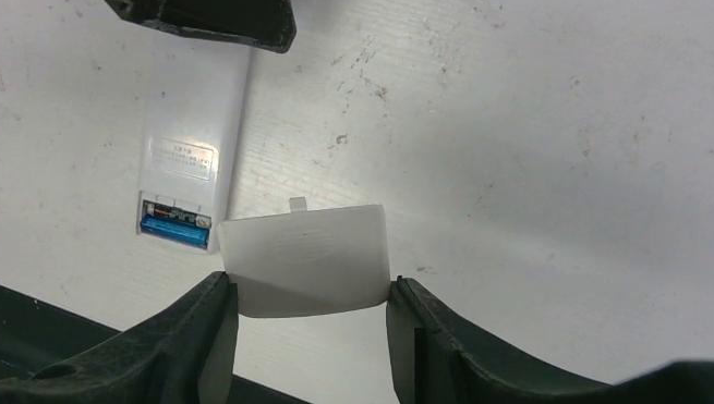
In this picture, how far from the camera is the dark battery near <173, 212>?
0.279 m
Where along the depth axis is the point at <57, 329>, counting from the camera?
0.326 m
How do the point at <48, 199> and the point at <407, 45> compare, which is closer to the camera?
The point at <407, 45>
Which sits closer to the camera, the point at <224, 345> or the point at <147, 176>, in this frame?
The point at <224, 345>
